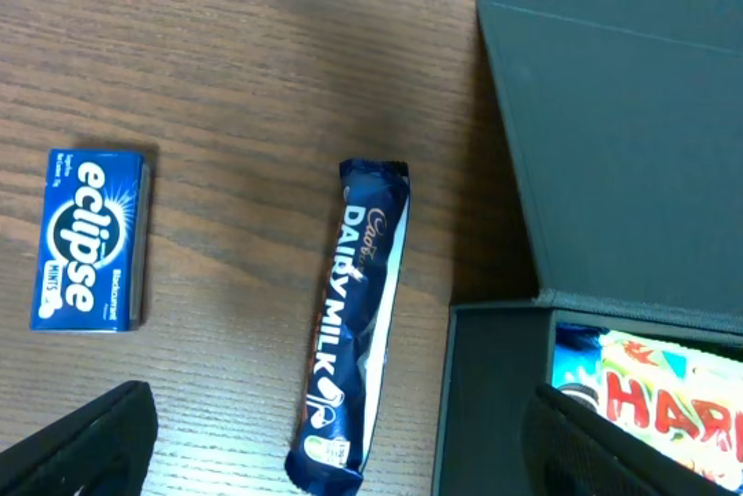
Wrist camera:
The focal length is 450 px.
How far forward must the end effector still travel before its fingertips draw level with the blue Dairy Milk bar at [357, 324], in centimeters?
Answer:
The along-axis distance from the fingertips to the blue Dairy Milk bar at [357, 324] works out to 8.5 cm.
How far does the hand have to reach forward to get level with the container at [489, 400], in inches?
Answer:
Projected onto the approach axis, the distance from the fingertips to the container at [489, 400] comes to 2.4 in.
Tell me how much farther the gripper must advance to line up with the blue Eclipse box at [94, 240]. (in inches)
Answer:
Ignoring sideways offset, the blue Eclipse box at [94, 240] is ahead of the fingertips along the gripper's pointing direction by 3.8 in.
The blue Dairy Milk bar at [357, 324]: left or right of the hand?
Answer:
With respect to the fingers, the blue Dairy Milk bar at [357, 324] is located on the right.
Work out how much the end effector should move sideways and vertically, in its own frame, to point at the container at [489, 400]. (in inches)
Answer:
Aligning the claw with the container at [489, 400] in the gripper's frame takes 2.4 in to the right and 2.3 in down.
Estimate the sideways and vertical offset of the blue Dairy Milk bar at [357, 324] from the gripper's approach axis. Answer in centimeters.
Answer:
In the gripper frame, pointing the fingers straight at the blue Dairy Milk bar at [357, 324] calls for a shift of 1.0 cm to the right and 4.0 cm down.
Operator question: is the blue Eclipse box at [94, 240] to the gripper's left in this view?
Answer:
Yep.
